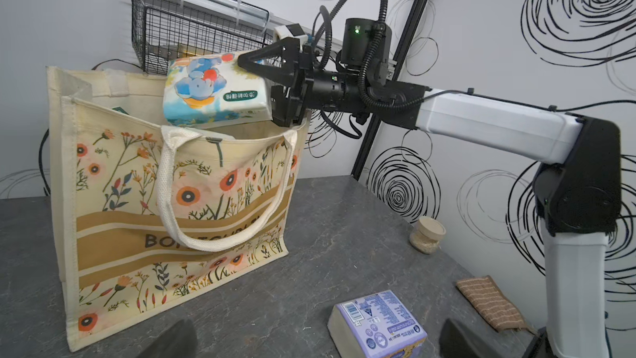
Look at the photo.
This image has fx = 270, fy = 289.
the canvas bag at (113, 192) distance from fingertips ... 12.1 inches
left/right shift for the elephant tissue pack at (212, 88) ... Left 5.7 inches
forward TCP travel left to the elephant tissue pack at (212, 88) ... 12.2 inches
Wrist image vertical direction from the gripper's centerline for the elephant tissue pack at (212, 88) ... Up
